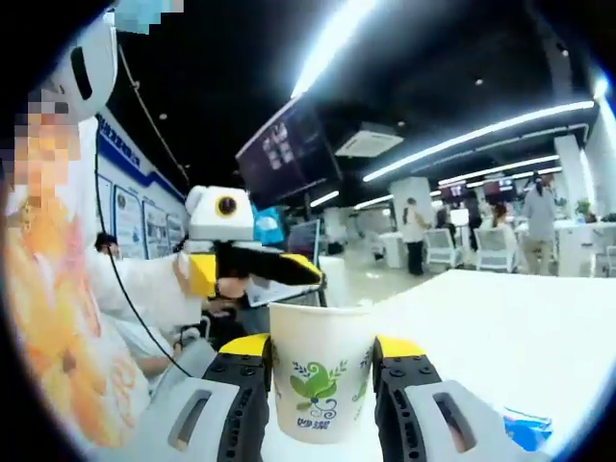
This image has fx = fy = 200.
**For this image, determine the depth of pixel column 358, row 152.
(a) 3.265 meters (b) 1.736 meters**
(a) 3.265 meters

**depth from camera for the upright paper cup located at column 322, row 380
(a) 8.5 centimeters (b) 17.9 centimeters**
(a) 8.5 centimeters

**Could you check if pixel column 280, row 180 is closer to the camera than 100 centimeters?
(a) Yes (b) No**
(a) Yes

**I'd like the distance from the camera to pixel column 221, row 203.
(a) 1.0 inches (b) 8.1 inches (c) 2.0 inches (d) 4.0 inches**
(b) 8.1 inches

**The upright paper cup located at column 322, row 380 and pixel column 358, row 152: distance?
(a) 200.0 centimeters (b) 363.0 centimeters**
(b) 363.0 centimeters

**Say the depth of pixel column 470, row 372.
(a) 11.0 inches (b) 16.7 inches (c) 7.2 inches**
(a) 11.0 inches

